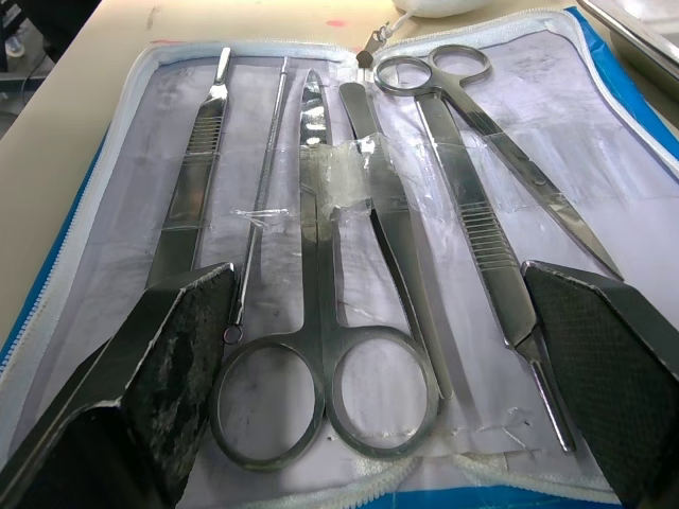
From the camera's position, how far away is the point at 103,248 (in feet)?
0.353

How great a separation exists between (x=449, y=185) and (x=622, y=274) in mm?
48

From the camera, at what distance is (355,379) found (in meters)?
0.088

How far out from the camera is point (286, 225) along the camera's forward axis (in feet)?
0.370

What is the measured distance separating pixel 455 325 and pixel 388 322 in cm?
1.5

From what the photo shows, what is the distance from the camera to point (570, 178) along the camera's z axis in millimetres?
119

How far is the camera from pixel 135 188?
0.122 meters

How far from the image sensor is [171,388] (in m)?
0.067

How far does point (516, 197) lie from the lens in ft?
0.379

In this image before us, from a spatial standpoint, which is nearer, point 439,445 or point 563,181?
point 439,445

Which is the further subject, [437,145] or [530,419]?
[437,145]

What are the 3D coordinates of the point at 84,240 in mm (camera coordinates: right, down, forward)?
(-67, -2, 108)

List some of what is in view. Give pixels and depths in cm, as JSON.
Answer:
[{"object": "thin probe", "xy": [260, 202], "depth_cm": 11.9}]

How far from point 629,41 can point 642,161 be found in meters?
0.071

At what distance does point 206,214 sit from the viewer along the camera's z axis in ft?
0.384

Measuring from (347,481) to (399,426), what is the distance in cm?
1.4

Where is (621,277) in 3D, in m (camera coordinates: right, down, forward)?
(0.068, 0.007, 0.098)

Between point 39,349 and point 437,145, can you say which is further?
point 437,145
